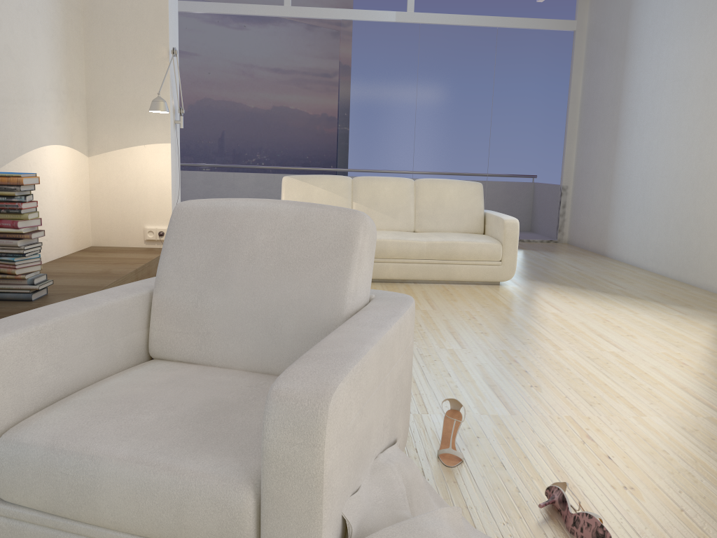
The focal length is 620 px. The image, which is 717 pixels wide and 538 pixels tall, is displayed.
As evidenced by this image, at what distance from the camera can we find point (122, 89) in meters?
5.33

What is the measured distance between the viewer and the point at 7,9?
3.98 m

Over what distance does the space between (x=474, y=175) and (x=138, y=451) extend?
292 inches

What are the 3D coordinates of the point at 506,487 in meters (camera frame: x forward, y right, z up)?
(1.92, 0.46, -0.68)

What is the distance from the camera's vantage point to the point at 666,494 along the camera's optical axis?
1917 millimetres

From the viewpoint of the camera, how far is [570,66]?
26.4 ft

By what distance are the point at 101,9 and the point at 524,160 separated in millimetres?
5348

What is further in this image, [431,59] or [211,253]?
[431,59]

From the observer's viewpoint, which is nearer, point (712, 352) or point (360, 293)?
point (360, 293)

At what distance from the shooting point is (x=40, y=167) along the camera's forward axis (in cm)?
450

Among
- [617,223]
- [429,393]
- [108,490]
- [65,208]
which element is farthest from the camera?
[617,223]

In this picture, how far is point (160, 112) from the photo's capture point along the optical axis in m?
4.87

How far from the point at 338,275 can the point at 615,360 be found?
215 centimetres

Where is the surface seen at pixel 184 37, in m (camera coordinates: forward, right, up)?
(11.99, -3.36, 4.47)

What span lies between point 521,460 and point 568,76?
7089 mm

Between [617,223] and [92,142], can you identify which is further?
[617,223]

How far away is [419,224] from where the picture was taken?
5657 mm

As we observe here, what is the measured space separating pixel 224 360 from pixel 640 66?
6.33m

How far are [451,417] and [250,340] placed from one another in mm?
875

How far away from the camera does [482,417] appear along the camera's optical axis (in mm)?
2456

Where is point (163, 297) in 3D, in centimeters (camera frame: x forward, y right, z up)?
(183, -58, -8)

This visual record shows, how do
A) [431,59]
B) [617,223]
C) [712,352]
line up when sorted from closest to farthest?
[712,352] → [617,223] → [431,59]

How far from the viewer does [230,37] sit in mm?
12656
